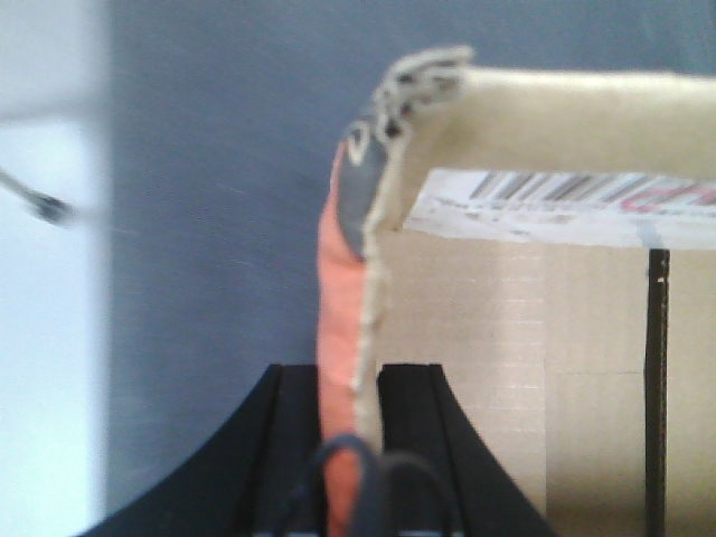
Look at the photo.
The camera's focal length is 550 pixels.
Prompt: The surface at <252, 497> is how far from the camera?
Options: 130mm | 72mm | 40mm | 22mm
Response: 72mm

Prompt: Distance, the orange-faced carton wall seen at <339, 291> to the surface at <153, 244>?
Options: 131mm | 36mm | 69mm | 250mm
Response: 250mm

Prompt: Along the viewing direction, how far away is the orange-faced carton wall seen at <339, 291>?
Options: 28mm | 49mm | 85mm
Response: 85mm

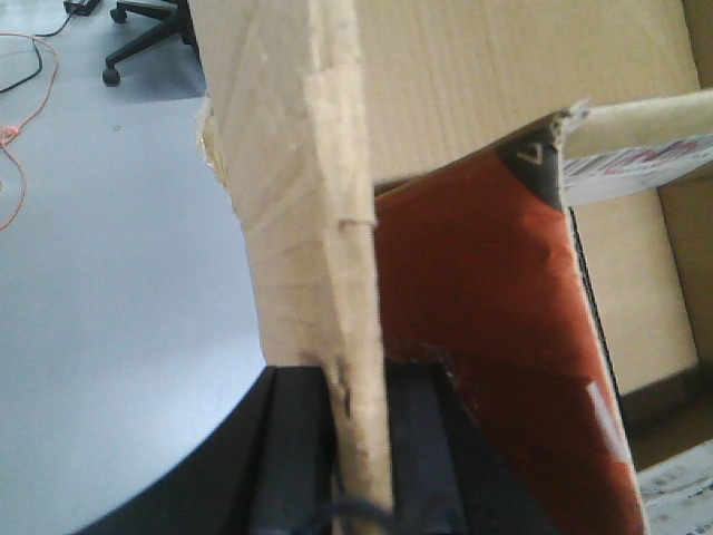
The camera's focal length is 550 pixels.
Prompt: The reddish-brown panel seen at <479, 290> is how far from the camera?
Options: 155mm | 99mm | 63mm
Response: 155mm

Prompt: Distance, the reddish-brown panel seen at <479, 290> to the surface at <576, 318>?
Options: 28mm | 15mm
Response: 28mm

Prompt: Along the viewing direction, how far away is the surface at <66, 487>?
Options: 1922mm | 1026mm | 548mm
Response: 1026mm

